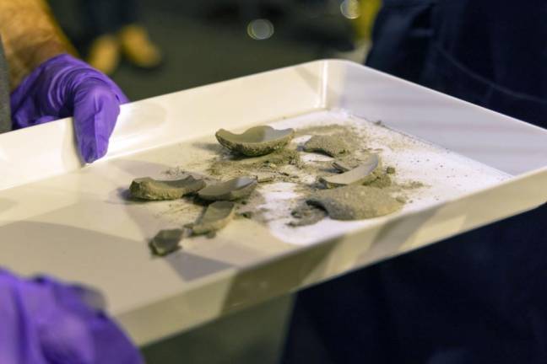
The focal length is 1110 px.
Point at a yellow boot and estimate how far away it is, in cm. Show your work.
Position in the image: (139, 46)
Edges: (123, 27), (155, 66)
Apparent size = √((155 − 123)² + (66 − 27)²) = 50 px
Physical size ≈ 15.0 cm
Distance from the camera = focal length × physical size / apparent size = 1110 × 15.0 / 50 = 333.0 cm
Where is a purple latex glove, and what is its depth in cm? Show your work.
Position in the image: (70, 100)
Edges: (22, 82), (115, 121)
Apparent size = √((115 − 22)² + (121 − 82)²) = 101 px
Physical size ≈ 11.8 cm
Distance from the camera = focal length × physical size / apparent size = 1110 × 11.8 / 101 = 129.7 cm
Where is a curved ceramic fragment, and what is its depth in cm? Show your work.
Position in the image: (354, 202)
Edges: (306, 200), (402, 204)
Apparent size = √((402 − 306)² + (204 − 200)²) = 96 px
Physical size ≈ 9.4 cm
Distance from the camera = focal length × physical size / apparent size = 1110 × 9.4 / 96 = 108.7 cm
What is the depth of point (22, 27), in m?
1.401
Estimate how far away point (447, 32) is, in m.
1.416
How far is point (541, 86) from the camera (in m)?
1.304
